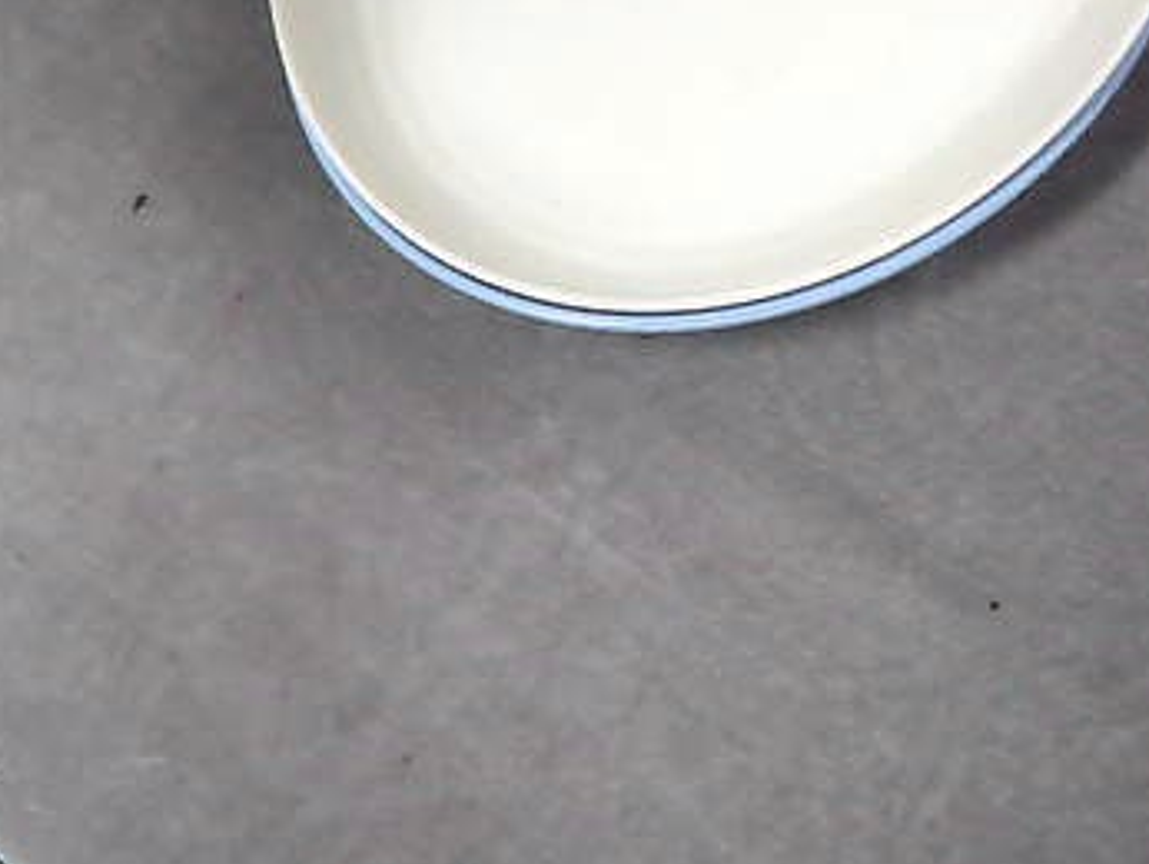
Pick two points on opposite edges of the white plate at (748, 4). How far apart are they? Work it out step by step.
Physical size ~ 18.5 cm
Edges: (280, 53), (1140, 53)
Apparent size = 1140 - 280 = 860 px
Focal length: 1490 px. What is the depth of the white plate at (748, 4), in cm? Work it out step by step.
Depth = focal length * physical size / apparent size = 1490 * 18.5 / 860 = 32.1 cm
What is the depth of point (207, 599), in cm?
36.2
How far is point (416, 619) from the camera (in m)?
0.34
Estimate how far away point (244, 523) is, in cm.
36.4
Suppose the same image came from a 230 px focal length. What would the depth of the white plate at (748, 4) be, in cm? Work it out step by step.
Depth = focal length * physical size / apparent size = 230 * 18.5 / 860 = 4.9 cm
